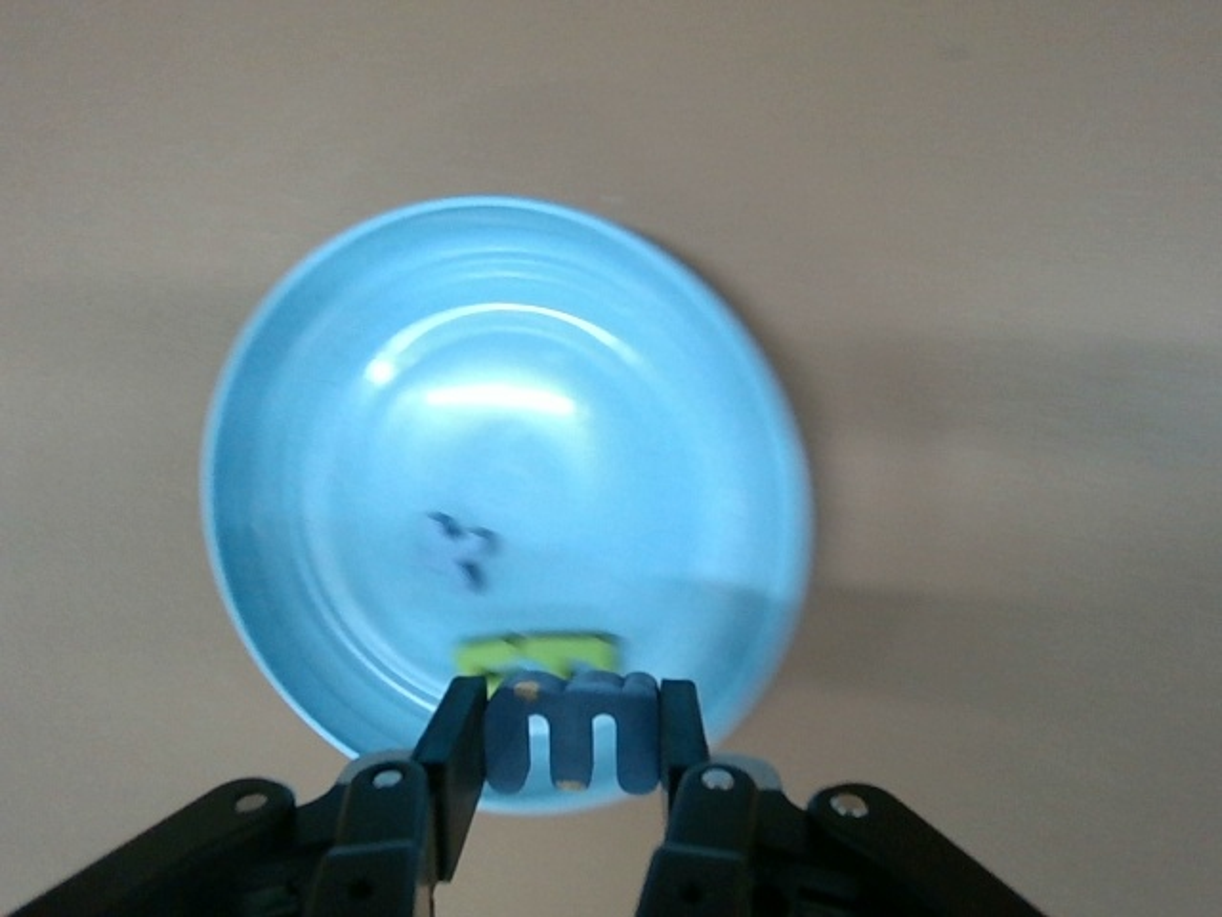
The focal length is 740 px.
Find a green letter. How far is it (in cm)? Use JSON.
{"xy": [543, 656], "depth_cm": 25.5}
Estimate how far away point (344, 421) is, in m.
0.257
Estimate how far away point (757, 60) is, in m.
0.226
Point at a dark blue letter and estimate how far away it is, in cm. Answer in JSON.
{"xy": [575, 703], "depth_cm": 14.8}
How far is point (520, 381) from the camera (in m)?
0.248
